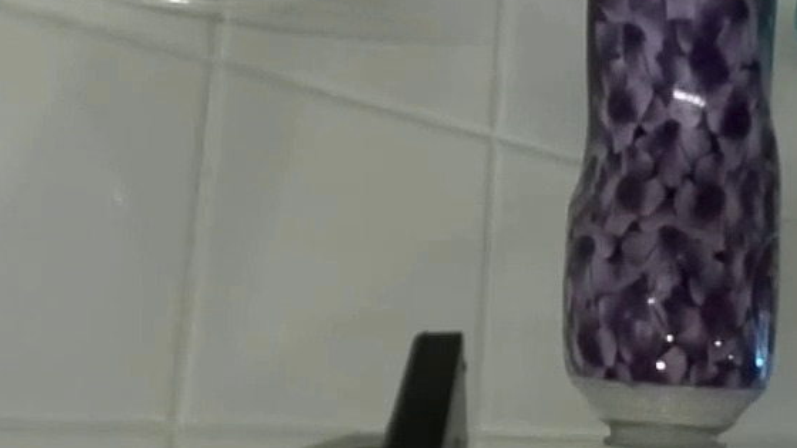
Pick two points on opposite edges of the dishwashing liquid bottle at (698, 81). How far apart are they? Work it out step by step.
Real size: about 3.9 cm
Opposite edges: (587, 77), (769, 84)
Size in the image = sqrt((769 - 587)^2 + (84 - 77)^2) = 182 px
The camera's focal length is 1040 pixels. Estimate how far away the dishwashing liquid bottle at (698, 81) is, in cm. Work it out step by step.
Distance from the camera = focal length * real size / size in the image = 1040 * 3.9 / 182 = 22.3 cm
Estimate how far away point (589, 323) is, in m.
0.222
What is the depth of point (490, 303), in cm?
38.6
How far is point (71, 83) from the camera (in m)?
0.289
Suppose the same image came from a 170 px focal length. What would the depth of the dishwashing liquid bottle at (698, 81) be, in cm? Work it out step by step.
Distance from the camera = focal length * real size / size in the image = 170 * 3.9 / 182 = 3.6 cm
